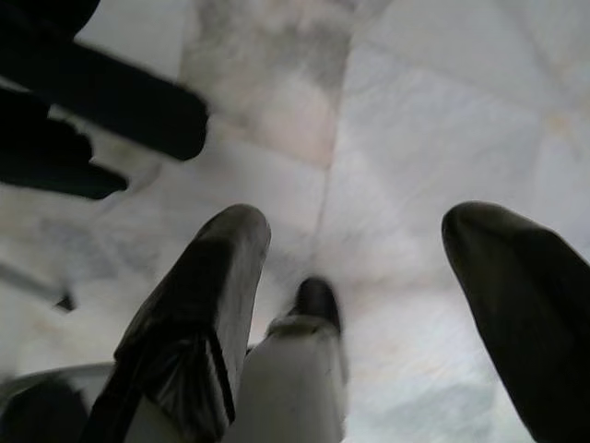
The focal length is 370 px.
What is the distance between the spot at (527,224) and the spot at (419,161), measured point to point in inches? Format: JSON
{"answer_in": 22.1}

depth of the spot at (527,224)
I need it in inches. Format: JSON
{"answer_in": 3.0}

If I drew a straight line from the spot at (383,207) to the spot at (427,135), how long would it be in inches? Format: JSON
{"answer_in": 5.4}

How far off is the spot at (402,248) from whoever took this picture in inches? Format: JSON
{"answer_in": 23.9}

